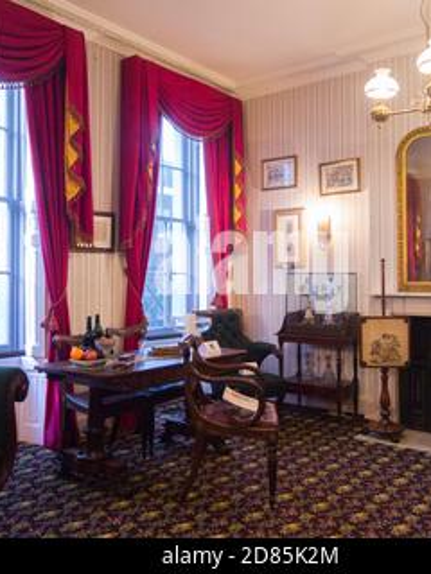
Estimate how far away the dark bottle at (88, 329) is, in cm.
337.5
